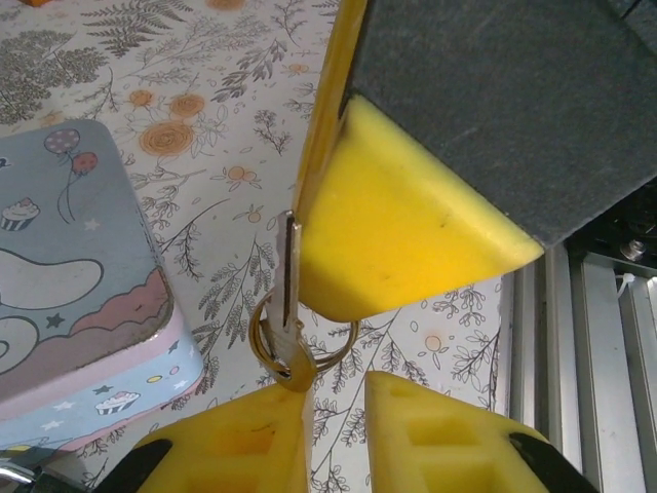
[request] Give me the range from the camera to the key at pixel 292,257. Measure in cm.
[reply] 6.7 centimetres
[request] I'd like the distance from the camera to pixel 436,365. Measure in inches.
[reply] 8.5 inches
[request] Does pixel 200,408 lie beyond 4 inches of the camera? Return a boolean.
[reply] true
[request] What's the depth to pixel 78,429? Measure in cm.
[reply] 16.9 centimetres
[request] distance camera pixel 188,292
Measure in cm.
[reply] 23.0 centimetres
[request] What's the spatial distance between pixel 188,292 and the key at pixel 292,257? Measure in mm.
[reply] 182 millimetres
